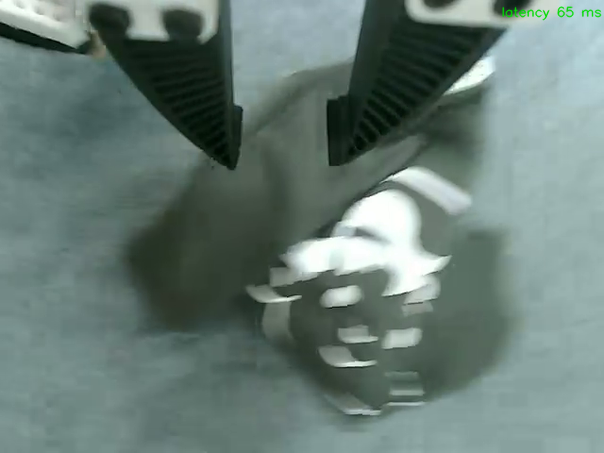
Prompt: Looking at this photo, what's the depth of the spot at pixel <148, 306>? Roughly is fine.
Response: 9 inches

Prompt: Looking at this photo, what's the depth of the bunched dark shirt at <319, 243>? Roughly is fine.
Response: 10 inches

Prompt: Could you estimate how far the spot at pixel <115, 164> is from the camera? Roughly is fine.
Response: 9 inches

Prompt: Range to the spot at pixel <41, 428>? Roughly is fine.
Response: 9 inches

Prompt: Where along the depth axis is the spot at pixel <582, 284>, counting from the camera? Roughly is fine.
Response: 12 inches

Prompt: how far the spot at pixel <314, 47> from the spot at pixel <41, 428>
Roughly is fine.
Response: 10 inches

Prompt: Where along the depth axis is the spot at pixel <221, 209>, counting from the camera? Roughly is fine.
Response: 10 inches

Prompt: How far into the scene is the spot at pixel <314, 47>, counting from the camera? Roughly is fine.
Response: 11 inches

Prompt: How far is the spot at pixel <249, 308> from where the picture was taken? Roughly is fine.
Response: 10 inches

